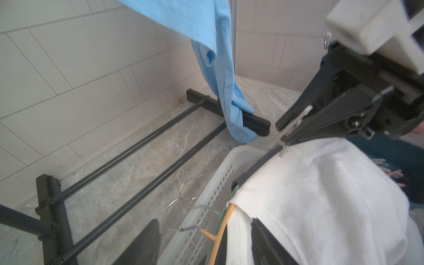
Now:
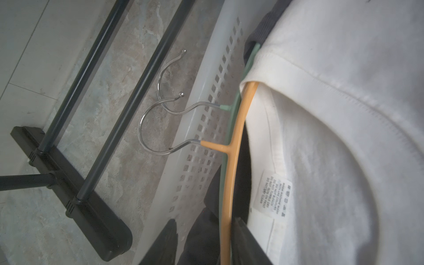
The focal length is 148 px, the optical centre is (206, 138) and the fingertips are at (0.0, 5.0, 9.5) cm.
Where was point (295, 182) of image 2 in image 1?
out of view
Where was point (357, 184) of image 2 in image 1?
out of view
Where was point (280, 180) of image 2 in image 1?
out of view
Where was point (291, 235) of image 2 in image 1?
out of view
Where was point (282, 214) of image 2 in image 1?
out of view
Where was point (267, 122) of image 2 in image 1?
[239, 228]
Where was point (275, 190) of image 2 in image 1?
out of view
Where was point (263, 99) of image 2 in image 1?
[238, 214]
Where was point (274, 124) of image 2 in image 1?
[242, 231]
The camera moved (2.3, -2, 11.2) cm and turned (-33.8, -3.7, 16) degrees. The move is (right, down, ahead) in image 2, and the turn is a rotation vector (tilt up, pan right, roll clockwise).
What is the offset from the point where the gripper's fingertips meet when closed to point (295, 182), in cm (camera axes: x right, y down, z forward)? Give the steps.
Same point in image 1: out of view, so can't triangulate
Estimated depth ≈ 10.3 cm
Right of the camera ≈ 6.2 cm
Down from the camera ≈ 2.9 cm
From the fingertips = (right, down, depth) - fingertips = (6.2, 2.9, 10.3) - (0.0, 5.0, 9.5) = (6.2, -2.1, 0.8) cm
Would closing now pinch that exact spot? no
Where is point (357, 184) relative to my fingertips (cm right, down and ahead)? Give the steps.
Same point in image 1: out of view, so can't triangulate
Estimated depth ≈ 8.5 cm
Right of the camera ≈ 8.7 cm
Down from the camera ≈ 2.4 cm
From the fingertips = (right, down, depth) - fingertips = (8.7, 2.4, 8.5) - (0.0, 5.0, 9.5) = (8.7, -2.6, -1.0) cm
Would closing now pinch that exact spot? no
